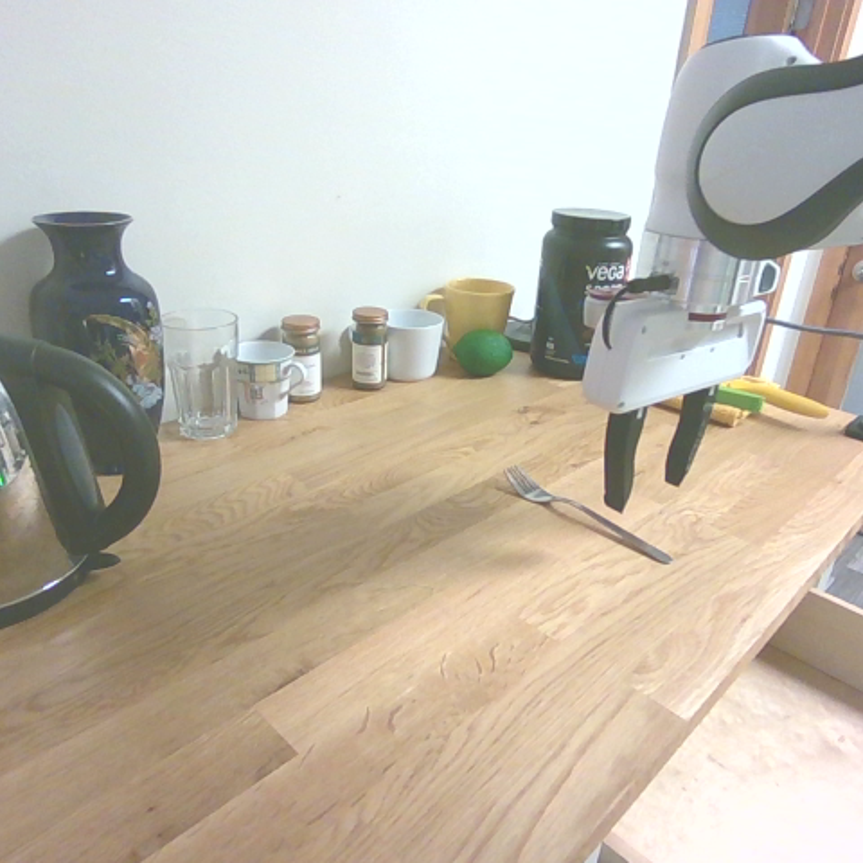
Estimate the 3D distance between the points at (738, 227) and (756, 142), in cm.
4.5
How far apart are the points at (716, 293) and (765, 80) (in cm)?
16.5
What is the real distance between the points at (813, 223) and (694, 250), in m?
0.132
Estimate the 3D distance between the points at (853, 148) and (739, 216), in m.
0.060
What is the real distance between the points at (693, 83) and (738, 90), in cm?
10.7
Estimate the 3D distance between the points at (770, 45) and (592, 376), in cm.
24.3
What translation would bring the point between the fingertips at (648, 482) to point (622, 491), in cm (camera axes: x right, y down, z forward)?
-3.3, 0.5, -3.6
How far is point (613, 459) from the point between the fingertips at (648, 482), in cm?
6.3
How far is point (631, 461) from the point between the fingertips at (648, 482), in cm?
6.4
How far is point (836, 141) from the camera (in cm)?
35.5
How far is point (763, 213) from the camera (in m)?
0.385
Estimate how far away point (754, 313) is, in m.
0.595
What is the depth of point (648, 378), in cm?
53.1
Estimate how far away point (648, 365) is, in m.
0.525
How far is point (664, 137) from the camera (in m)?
0.517
